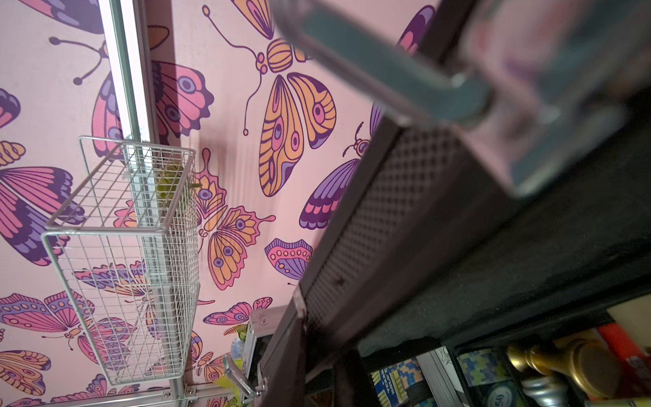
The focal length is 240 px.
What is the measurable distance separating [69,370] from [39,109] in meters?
0.63

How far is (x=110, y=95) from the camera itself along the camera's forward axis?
0.29 meters

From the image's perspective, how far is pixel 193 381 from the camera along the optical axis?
0.74 metres

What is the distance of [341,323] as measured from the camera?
0.229 feet

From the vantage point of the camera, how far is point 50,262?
16.02 inches

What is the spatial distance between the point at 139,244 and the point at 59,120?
0.21 metres

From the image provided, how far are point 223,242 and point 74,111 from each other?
278 millimetres

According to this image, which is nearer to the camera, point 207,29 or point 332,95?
point 207,29

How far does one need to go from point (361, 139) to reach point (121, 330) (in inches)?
25.91

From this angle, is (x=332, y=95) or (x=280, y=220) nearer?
(x=332, y=95)

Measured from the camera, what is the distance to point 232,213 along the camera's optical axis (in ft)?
1.41

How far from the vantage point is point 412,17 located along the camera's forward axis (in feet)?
1.02

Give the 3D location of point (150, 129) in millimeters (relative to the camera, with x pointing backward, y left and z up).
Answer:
(-286, 218, 86)

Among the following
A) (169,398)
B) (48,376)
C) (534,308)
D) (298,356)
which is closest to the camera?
(298,356)

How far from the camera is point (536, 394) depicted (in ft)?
0.64

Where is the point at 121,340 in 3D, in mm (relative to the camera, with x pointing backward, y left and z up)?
(-555, 486, -303)

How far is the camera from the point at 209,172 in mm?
376

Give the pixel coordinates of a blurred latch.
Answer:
(499,100)
